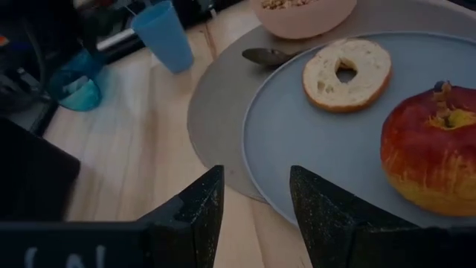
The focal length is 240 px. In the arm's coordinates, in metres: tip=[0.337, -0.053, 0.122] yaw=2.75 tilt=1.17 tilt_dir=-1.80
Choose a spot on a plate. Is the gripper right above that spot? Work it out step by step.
Plate: at (327, 156)
Where the gripper would land: (306, 262)
Offset right in the picture ≈ 0.039 m
Offset up in the picture ≈ 0.091 m
Picture right, in the arm's axes = (cos(yaw), sin(yaw)) = (cos(2.75), sin(2.75)) = (-0.924, 0.382)
Picture up, in the arm's axes = (-sin(yaw), cos(yaw)) = (-0.382, -0.924)
Move = offset right × picture right + offset up × picture up = 0.039 × (-0.924, 0.382) + 0.091 × (-0.382, -0.924) = (-0.071, -0.069) m
Target = tip + move = (0.337, -0.053) + (-0.071, -0.069) = (0.266, -0.122) m
Distance to move = √((-0.071)² + (-0.069)²) = 0.099 m
Lined up (within 0.02 m)? 0.099 ≥ 0.02, so no
